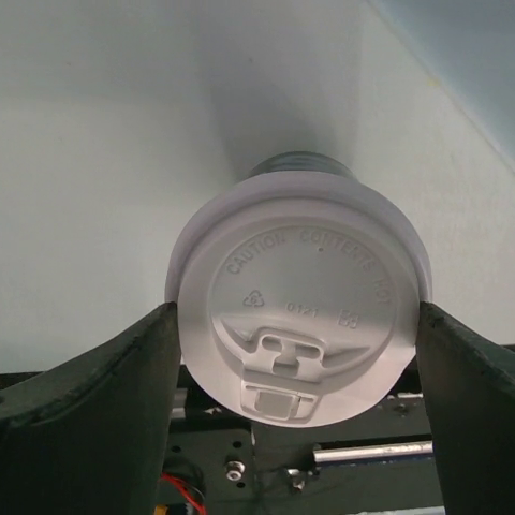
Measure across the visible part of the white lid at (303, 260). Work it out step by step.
True size ~ 8.4 cm
Edges: (263, 422), (326, 173)
Size in pixels = sqrt((326 - 263)**2 + (422 - 173)**2) = 257 px
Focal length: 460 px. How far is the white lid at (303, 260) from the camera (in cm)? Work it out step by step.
Distance = focal length * true size / size in pixels = 460 * 8.4 / 257 = 15.0 cm
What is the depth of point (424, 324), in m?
0.135
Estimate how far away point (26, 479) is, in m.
0.063
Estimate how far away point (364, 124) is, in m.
0.235
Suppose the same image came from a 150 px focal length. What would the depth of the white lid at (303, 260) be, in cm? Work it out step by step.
Distance = focal length * true size / size in pixels = 150 * 8.4 / 257 = 4.9 cm
